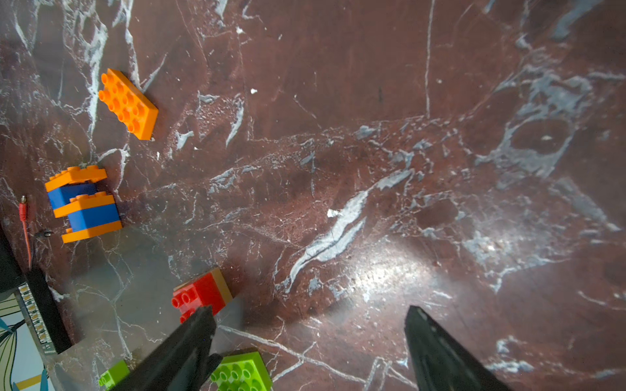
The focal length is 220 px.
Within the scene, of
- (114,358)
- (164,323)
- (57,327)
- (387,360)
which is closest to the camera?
(387,360)

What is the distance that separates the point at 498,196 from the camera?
116 mm

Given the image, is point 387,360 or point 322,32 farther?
point 387,360

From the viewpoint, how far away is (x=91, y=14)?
0.220m

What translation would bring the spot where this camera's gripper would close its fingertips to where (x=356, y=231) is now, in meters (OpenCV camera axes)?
(0.032, -0.026, 0.054)

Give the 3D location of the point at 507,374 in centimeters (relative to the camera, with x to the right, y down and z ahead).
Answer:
(11.6, 9.9, 12.8)

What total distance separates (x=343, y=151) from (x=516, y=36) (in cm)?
9.5

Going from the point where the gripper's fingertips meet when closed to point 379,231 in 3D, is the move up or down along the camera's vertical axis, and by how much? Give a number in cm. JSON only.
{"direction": "up", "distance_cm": 2.6}

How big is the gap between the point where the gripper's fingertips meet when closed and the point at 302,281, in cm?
8.0

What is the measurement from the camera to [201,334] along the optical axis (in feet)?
0.278

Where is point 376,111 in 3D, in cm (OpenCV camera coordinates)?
(4.1, -4.5, 13.2)

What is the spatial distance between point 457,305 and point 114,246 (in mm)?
364

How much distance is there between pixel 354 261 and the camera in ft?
0.503

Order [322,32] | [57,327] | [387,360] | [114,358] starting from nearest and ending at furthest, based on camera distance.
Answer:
[322,32], [387,360], [114,358], [57,327]

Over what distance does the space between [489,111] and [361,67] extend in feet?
0.230

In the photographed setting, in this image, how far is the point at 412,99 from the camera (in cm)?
12.3

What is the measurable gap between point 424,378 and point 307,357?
12.9 centimetres

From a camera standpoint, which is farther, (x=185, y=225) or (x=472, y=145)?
(x=185, y=225)

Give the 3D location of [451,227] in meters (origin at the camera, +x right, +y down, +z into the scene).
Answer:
(0.083, 0.019, 0.126)

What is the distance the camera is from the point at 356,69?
132 mm

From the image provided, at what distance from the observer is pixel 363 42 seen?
12.8 cm

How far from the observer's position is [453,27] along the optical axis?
0.111 metres

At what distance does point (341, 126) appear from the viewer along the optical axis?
14.1 centimetres

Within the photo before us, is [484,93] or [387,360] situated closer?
[484,93]

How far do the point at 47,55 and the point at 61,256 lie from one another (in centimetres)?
27.3

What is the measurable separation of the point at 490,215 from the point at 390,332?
95 millimetres

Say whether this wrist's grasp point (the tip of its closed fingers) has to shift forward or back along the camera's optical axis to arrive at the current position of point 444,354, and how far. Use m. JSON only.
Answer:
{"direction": "back", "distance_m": 0.026}
